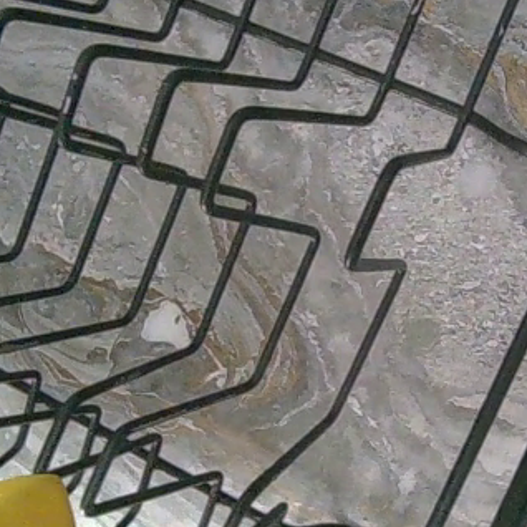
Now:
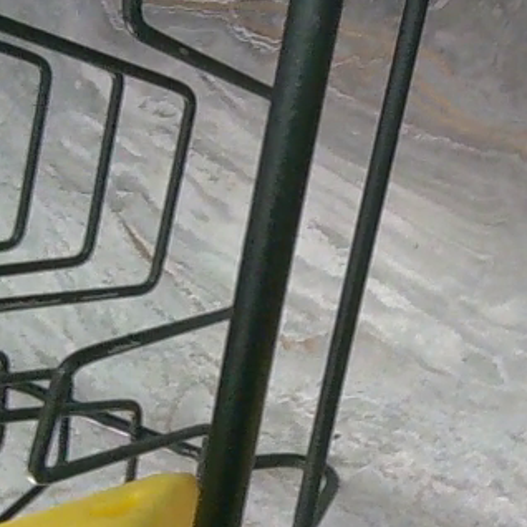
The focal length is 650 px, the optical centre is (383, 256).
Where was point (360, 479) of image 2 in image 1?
out of view
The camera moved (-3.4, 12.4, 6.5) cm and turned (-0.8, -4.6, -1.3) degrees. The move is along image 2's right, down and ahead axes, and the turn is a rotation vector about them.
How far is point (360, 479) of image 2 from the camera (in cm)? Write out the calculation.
In image 1: out of view, so can't triangulate
Depth ≈ 18.7 cm
